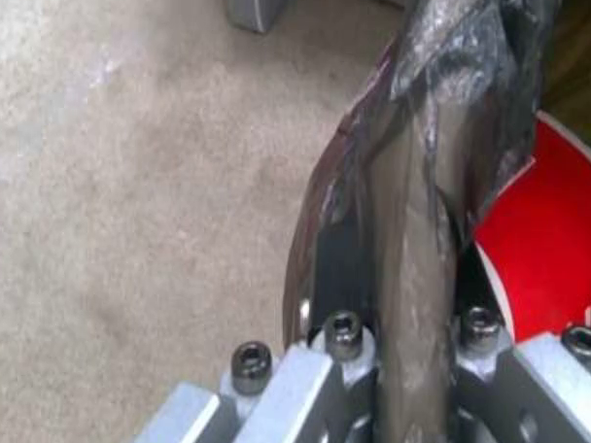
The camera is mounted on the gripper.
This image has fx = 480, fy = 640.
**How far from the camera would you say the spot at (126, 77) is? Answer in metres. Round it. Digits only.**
0.63

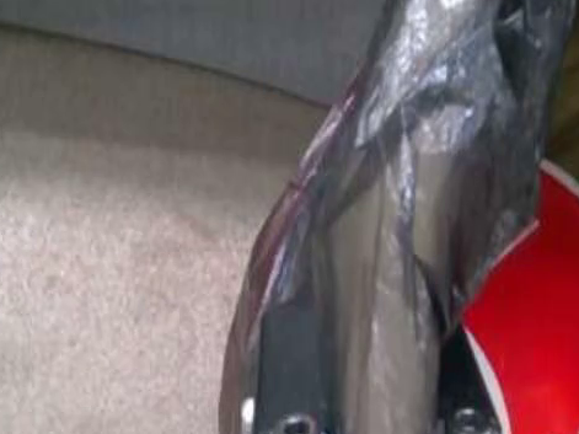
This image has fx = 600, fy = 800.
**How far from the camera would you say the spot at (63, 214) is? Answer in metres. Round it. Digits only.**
0.55

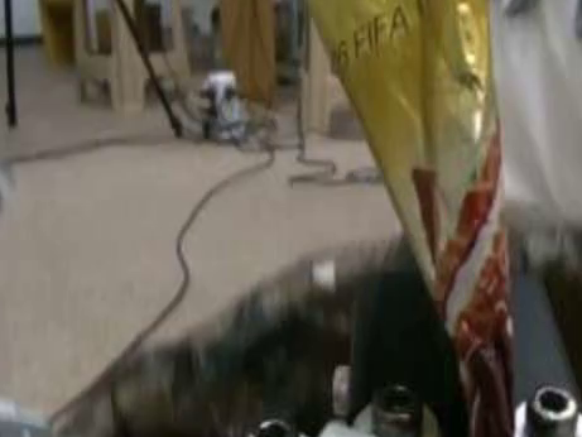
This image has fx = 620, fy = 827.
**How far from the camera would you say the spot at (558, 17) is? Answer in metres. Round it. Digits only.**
0.56

